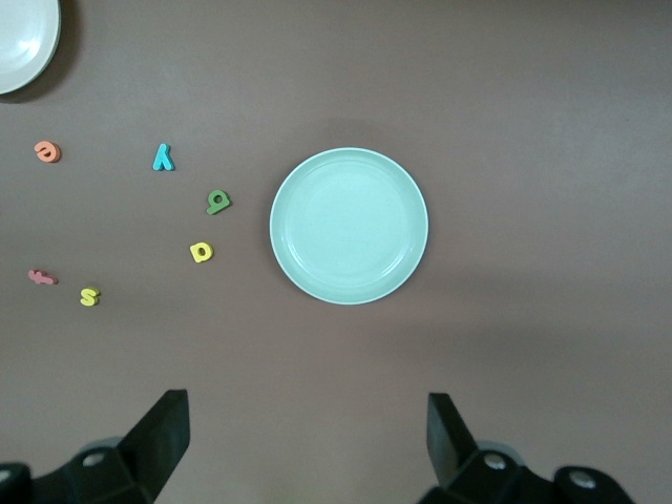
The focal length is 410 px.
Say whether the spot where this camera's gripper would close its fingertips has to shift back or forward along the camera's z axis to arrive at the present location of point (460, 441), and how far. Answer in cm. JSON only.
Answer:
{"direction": "back", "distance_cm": 4.9}

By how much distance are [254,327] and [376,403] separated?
207 mm

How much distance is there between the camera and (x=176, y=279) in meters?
0.551

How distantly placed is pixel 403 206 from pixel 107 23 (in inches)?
16.80

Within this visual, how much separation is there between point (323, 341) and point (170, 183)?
294 millimetres

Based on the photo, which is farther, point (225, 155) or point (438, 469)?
point (225, 155)

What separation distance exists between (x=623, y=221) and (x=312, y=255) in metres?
0.414

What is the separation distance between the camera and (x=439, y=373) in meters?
0.574

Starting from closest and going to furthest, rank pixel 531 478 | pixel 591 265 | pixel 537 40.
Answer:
pixel 531 478 < pixel 537 40 < pixel 591 265

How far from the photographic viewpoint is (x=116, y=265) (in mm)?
547

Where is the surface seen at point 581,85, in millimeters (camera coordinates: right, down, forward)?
(302, -210, 502)

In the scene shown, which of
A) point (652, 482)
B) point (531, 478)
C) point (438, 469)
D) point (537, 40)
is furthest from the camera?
point (652, 482)

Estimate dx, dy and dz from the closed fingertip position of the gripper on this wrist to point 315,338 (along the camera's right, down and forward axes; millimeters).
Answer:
(-21, 58, 402)

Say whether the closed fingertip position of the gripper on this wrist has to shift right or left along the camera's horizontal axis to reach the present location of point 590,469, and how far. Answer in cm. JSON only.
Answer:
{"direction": "right", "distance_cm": 7.3}

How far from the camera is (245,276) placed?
0.549 metres

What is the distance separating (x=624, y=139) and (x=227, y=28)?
51.7 cm

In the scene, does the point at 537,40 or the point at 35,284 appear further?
the point at 35,284

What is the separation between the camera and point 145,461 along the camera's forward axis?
116 millimetres

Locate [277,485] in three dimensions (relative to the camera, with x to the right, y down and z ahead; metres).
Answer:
(-0.092, 0.351, 0.611)

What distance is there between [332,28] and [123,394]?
0.573 m

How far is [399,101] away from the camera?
50.6cm

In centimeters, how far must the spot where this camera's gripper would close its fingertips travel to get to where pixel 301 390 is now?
44.0

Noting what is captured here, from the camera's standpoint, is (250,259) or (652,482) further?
(652,482)

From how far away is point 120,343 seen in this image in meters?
0.569

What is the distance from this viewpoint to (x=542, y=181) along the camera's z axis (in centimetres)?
52.4

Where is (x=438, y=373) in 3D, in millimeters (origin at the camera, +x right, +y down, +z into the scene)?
(141, 169, 574)

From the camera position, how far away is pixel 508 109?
1.666 feet
